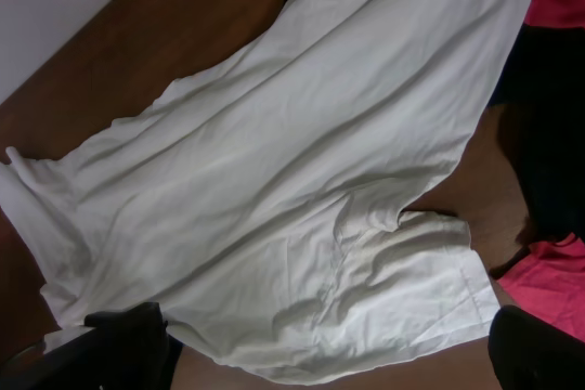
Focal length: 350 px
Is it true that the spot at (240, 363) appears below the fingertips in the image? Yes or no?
Yes.

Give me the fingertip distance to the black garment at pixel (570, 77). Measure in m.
That's about 0.310 metres.

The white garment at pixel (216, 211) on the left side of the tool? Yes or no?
Yes

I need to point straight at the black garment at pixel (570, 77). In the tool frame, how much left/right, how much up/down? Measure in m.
Go 0.200 metres right and 0.039 metres up.

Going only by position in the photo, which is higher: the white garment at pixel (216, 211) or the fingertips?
The white garment at pixel (216, 211) is higher in the photo.

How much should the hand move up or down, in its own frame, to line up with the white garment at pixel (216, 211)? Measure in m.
Go 0.121 metres down.

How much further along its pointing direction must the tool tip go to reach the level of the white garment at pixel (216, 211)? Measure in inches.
About 11.7 inches.

